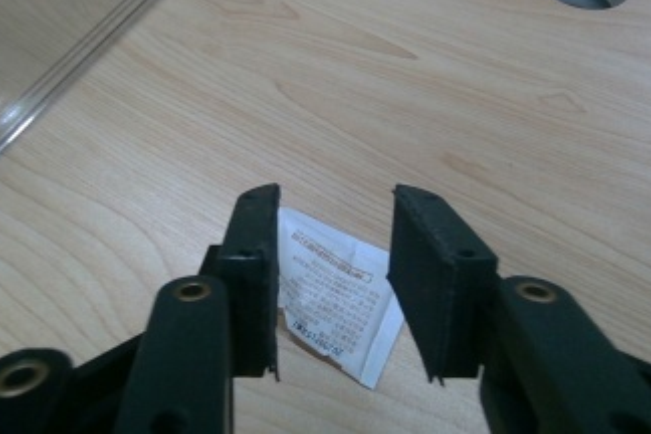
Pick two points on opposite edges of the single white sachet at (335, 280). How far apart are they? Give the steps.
Physical size ≈ 4.7 cm
Opposite edges: (306, 345), (355, 237)
Size in the image = sqrt((355 - 306)^2 + (345 - 237)^2) = 119 px
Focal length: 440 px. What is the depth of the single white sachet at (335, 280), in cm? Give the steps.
Depth = focal length * physical size / size in the image = 440 * 4.7 / 119 = 17.4 cm
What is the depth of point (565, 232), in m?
0.178
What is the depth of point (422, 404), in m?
0.150
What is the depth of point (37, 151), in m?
0.210
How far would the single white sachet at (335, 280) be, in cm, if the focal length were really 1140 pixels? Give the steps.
Depth = focal length * physical size / size in the image = 1140 * 4.7 / 119 = 45.0 cm
